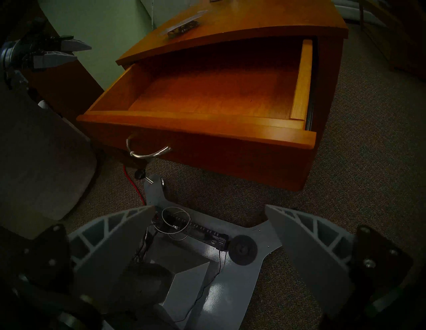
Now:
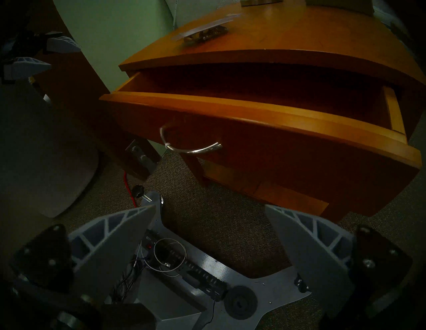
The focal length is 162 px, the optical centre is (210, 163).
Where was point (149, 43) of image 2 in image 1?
[132, 43]
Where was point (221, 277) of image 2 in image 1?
[222, 231]
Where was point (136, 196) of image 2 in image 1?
[138, 178]
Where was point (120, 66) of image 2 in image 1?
[117, 61]
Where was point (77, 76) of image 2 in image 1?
[74, 78]
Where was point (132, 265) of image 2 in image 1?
[144, 239]
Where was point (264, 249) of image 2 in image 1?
[257, 206]
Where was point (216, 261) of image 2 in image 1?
[216, 220]
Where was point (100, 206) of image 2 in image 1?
[104, 199]
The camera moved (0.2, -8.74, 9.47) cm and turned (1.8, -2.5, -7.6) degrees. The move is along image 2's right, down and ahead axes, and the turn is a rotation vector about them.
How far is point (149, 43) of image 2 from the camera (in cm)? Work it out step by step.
In image 1: (132, 43)
Lens distortion: too large to triangulate
Depth ~ 75.1 cm
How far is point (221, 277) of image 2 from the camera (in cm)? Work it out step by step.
In image 1: (222, 231)
Lens distortion: too large to triangulate
Depth ~ 48.2 cm
